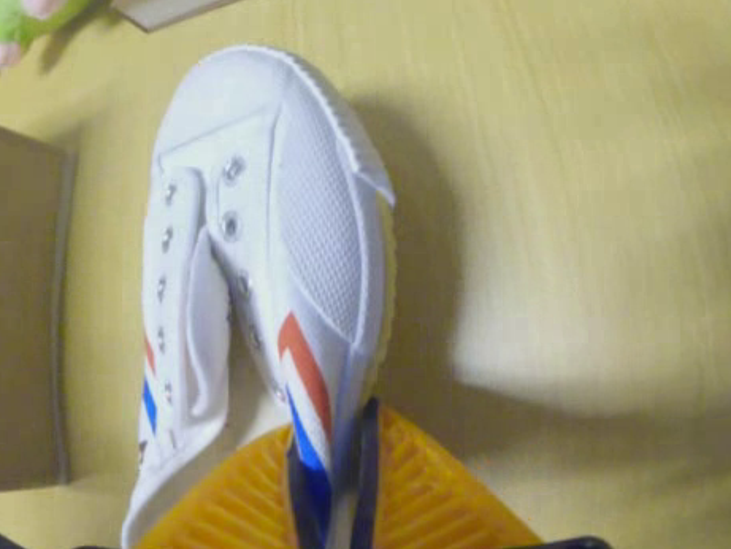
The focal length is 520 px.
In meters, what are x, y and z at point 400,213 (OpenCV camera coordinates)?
(0.016, -0.031, 0.231)

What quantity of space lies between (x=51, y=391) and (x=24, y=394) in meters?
0.022

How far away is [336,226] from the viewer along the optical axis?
128 mm

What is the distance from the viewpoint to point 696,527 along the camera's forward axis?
0.167 m

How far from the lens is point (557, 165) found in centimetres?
20.5

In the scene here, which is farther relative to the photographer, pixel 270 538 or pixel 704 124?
pixel 704 124

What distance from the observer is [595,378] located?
194 mm

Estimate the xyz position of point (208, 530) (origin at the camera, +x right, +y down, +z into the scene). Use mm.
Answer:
(-30, 60, 89)

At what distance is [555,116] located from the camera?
0.206 meters

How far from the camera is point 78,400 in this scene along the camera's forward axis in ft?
0.996

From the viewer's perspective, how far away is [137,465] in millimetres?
280

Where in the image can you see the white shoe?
(260, 235)

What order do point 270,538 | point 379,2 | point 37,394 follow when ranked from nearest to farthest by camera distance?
point 270,538
point 379,2
point 37,394

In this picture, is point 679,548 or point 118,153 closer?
point 679,548

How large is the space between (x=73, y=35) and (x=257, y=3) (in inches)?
8.39

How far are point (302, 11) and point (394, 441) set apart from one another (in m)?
0.264

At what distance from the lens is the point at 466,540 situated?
0.284 ft

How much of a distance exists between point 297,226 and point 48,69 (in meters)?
0.406
